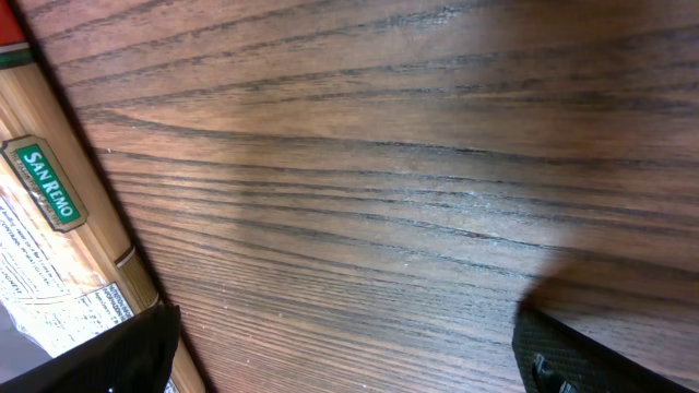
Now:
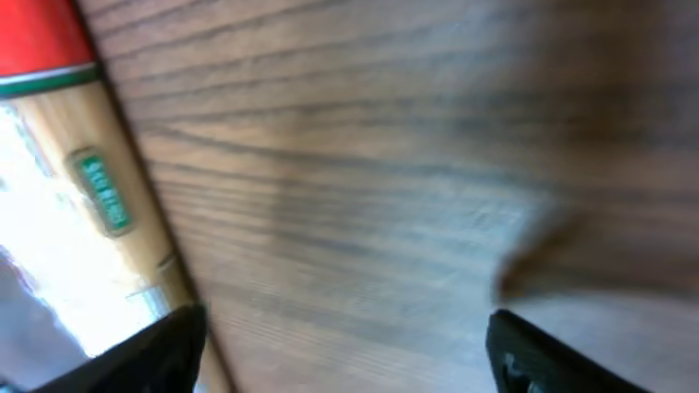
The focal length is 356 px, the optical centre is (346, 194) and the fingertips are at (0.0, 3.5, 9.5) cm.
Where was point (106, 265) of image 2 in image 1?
[56, 263]
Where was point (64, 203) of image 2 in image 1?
[6, 196]
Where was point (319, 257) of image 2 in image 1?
[285, 246]
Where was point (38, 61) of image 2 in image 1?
out of view
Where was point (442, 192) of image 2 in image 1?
[413, 173]
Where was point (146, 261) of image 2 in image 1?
[102, 257]
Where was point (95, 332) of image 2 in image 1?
[54, 333]
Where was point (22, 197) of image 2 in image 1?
out of view
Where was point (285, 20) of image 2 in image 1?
out of view
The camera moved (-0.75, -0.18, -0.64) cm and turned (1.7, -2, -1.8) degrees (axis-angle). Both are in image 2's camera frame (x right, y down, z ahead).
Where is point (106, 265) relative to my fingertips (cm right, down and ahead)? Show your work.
Same point in image 1: (56, 263)
Lens distortion: small
Without the rotation = (56, 263) rotated by (-1.7, 2, 1.8) degrees = (72, 263)
Shift in x = 72 - 106 = -34 px
Pixels from centre = 72 - 346 = -274 px
Depth = (focal length * move right - pixels from centre * move ahead) / shift = (356 * (-0.75) - (-274) * (-0.64)) / (-34) = (-267 - 175.36) / (-34) = -442.36 / (-34) = 13.0 cm
Right of the camera = (x - centre x) * depth / focal length = (106 - 346) * 13.0 / 356 = -8.8 cm
Down from the camera = (y - centre y) * depth / focal length = (265 - 194) * 13.0 / 356 = 2.6 cm
From the fingertips = (right, down, depth) - fingertips = (-8.8, 2.6, 13.0) - (0.0, 3.5, 9.5) = (-8.8, -0.9, 3.5) cm
Is that point where the fingertips would close? no
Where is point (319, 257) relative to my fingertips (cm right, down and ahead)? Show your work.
Same point in image 1: (285, 246)
Lens distortion: small
Without the rotation = (285, 246) rotated by (-1.7, 2, 1.8) degrees = (296, 255)
Shift in x = 296 - 319 = -23 px
Pixels from centre = 296 - 346 = -50 px
Depth = (focal length * move right - pixels from centre * move ahead) / shift = (356 * (-0.75) - (-50) * (-0.64)) / (-23) = (-267 - 32) / (-23) = -299 / (-23) = 13.0 cm
Right of the camera = (x - centre x) * depth / focal length = (319 - 346) * 13.0 / 356 = -1.0 cm
Down from the camera = (y - centre y) * depth / focal length = (257 - 194) * 13.0 / 356 = 2.3 cm
From the fingertips = (right, down, depth) - fingertips = (-1.0, 2.3, 13.0) - (0.0, 3.5, 9.5) = (-1.0, -1.2, 3.5) cm
Is that point where the fingertips would close? no
